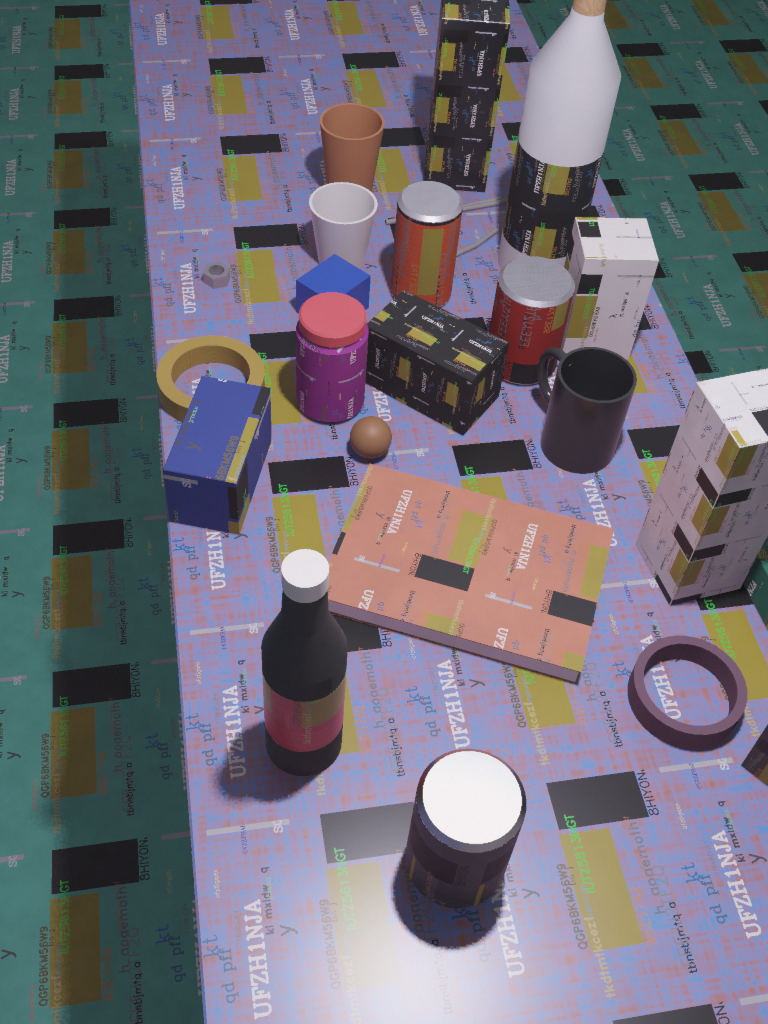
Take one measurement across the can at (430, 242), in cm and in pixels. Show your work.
Actual size ≈ 6.5 cm
Edge pixels: (394, 238), (457, 246)
Size in the image = sqrt((457 - 394)^2 + (246 - 238)^2) = 64 px
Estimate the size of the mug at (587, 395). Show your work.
Actual size ≈ 11.8 cm
Edge pixels: (587, 347), (587, 473)
Size in the image = 473 - 347 = 126 px
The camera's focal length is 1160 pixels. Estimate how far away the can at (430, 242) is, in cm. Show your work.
Distance from the camera = focal length * actual size / size in the image = 1160 * 6.5 / 64 = 117.8 cm
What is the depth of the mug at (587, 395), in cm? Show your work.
Distance from the camera = focal length * actual size / size in the image = 1160 * 11.8 / 126 = 108.6 cm
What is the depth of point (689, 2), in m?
3.44
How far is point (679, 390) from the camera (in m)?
1.18
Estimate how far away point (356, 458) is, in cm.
109.8
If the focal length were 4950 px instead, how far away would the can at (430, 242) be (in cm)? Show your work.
Distance from the camera = focal length * actual size / size in the image = 4950 * 6.5 / 64 = 502.7 cm
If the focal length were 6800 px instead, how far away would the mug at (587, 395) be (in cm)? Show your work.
Distance from the camera = focal length * actual size / size in the image = 6800 * 11.8 / 126 = 636.8 cm
